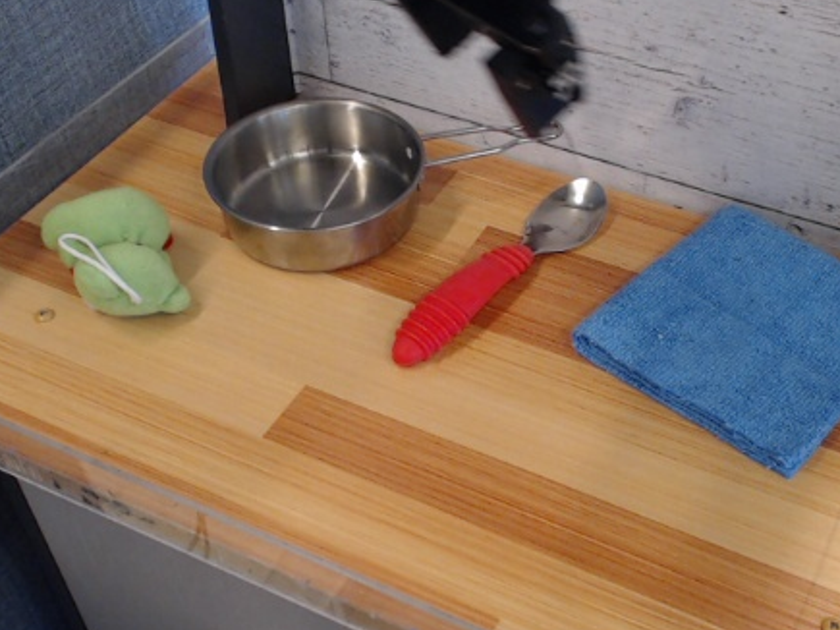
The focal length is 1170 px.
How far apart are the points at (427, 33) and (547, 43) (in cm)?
8.7
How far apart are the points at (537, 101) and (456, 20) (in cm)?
5.8
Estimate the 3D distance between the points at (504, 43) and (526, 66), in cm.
1.0
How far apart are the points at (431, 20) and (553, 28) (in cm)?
9.1
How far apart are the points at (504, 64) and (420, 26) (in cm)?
7.2
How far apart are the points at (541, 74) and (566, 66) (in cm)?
0.8
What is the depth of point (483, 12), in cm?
36.4
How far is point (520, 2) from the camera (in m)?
0.360
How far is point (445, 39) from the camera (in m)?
0.442
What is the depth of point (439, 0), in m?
0.427
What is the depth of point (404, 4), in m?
0.419
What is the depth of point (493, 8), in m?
0.363
